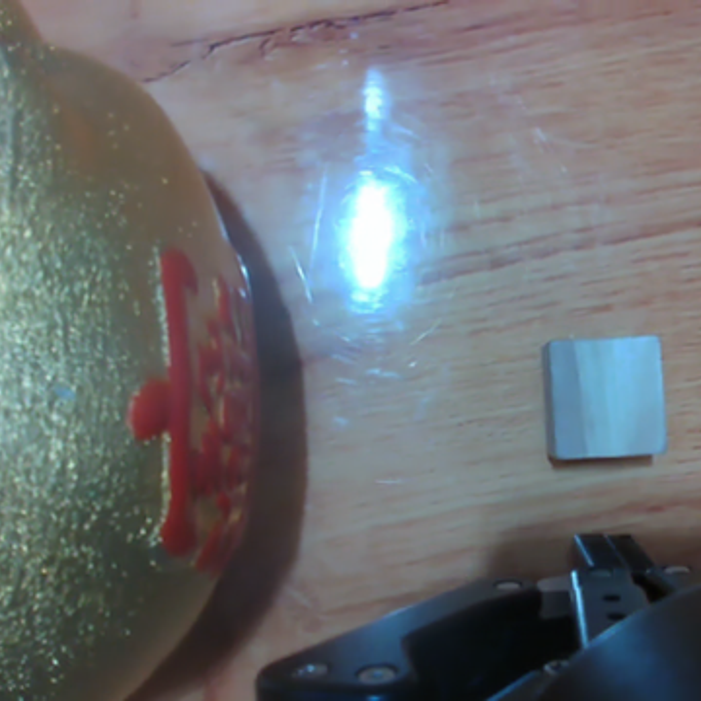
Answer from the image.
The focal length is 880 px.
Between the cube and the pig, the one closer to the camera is the pig.
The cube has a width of 2.9 cm.
